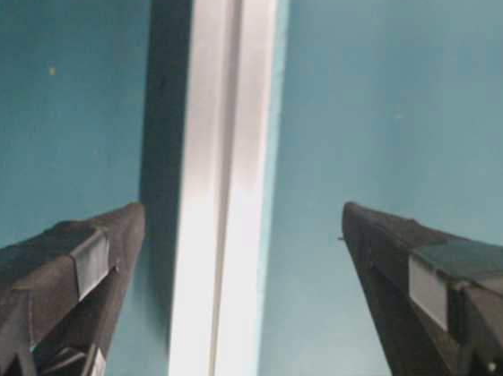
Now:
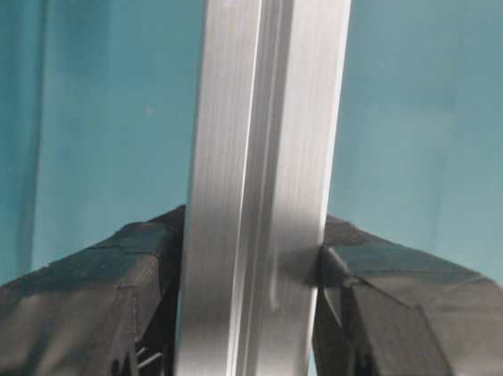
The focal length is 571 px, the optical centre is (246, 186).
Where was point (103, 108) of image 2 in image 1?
out of view
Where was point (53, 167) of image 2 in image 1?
out of view
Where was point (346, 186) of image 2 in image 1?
[397, 170]
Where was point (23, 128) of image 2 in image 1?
out of view
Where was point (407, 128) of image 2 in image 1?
[500, 64]
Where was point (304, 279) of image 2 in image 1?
moved
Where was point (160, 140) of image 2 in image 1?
[63, 96]
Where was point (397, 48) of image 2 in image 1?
out of view
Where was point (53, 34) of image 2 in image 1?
out of view
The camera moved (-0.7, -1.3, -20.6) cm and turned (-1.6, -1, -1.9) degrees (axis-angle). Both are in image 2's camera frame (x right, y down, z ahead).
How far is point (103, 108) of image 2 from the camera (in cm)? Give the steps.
Same point in image 1: out of view, so can't triangulate
Depth by eye ~ 45.9 cm
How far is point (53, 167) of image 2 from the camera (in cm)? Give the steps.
Same point in image 1: out of view, so can't triangulate
Depth by eye ~ 46.2 cm
